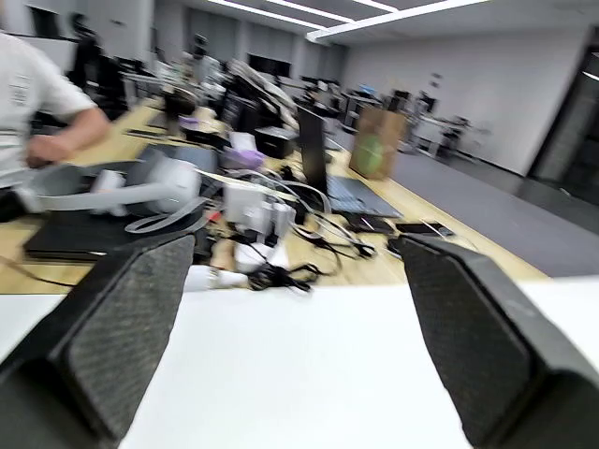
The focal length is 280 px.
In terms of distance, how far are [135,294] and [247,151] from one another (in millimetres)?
1022

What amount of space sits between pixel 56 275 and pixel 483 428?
21.15 inches

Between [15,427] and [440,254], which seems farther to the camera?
[440,254]

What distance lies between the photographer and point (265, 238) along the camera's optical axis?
55.9cm

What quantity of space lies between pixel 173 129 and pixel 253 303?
1121 mm

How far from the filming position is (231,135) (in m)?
0.97

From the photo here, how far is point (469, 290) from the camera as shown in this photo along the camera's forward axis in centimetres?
6.1

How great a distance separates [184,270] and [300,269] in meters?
0.44

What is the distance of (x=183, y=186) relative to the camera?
21.17 inches

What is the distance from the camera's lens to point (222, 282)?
0.45 metres

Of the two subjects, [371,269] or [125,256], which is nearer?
[125,256]

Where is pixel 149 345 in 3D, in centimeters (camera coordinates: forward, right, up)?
(7.0, -3.7, -2.8)

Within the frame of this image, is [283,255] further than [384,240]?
No

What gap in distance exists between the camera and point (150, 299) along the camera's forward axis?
0.232ft

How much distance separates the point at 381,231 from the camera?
29.91 inches

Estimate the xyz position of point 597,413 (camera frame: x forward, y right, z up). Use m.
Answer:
(0.039, 0.042, -0.026)

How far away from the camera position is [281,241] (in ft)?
1.86

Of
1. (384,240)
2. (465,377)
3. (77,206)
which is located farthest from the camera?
(384,240)

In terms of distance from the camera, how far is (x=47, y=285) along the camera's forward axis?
39.9 cm

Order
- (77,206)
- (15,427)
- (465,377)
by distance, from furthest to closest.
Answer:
(77,206)
(465,377)
(15,427)

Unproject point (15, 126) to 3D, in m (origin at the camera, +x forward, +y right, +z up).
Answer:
(0.823, -0.833, 0.309)

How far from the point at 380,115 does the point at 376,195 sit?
38.5 centimetres

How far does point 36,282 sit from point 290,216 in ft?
1.32
